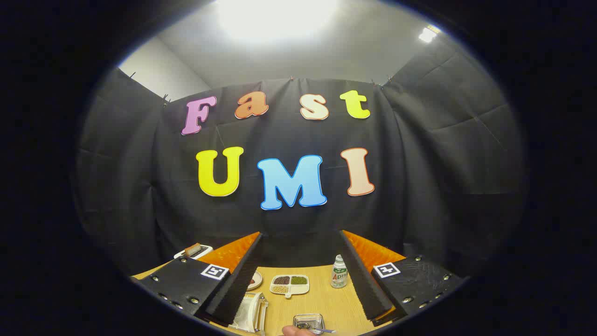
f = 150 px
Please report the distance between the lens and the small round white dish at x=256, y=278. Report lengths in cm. Roughly 46.9cm.
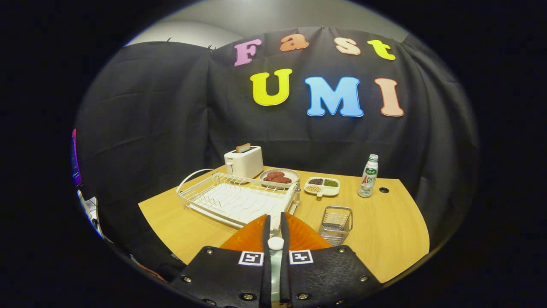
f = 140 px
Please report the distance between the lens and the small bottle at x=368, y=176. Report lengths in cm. Roughly 43.5cm.
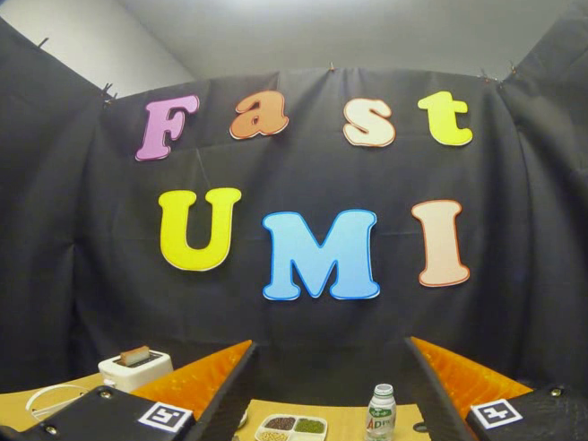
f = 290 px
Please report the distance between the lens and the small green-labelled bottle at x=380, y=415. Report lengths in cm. Roughly 40.0cm.
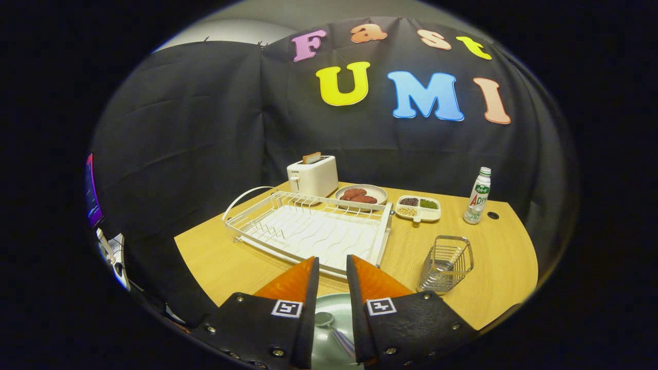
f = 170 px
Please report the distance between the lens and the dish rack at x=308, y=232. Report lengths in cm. Roughly 42.5cm.
